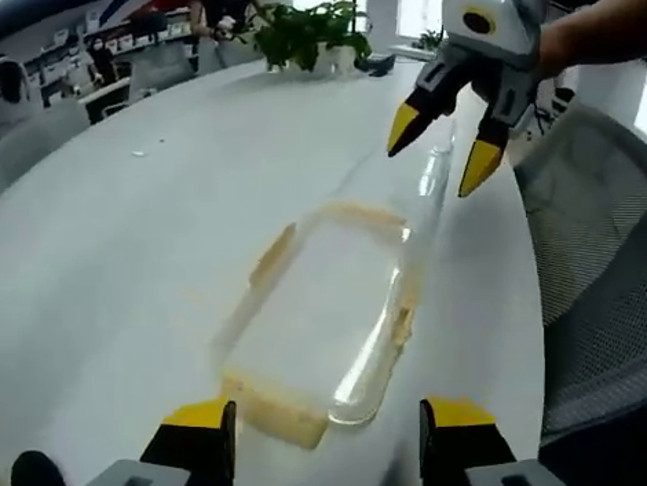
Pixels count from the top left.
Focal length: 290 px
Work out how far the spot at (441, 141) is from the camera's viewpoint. 43.2 centimetres
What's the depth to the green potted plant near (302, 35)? 67.8 centimetres
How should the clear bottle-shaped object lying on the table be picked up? Grip it gently around its narrow end or sides and lift it slowly so it doesn't slip or roll.
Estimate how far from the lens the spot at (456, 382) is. 15.1 centimetres
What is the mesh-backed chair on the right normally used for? Sitting on
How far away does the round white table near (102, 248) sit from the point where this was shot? 24.8 centimetres
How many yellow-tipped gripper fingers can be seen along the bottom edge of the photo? Two
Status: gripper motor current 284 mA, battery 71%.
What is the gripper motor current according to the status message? 284 mA
